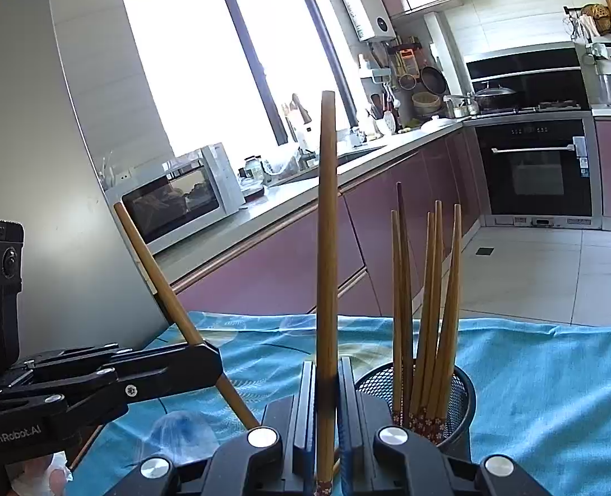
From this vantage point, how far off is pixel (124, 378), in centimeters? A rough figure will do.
12 cm, roughly.
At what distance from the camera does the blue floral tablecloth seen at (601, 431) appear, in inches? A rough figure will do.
7 in from the camera.
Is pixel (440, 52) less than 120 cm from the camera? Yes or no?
No
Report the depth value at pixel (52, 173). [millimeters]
Looks like 533 mm.
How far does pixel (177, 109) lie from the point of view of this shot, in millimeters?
Close to 1487 mm.
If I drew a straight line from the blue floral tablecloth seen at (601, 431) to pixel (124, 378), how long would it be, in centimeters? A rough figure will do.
My estimate is 33 cm.
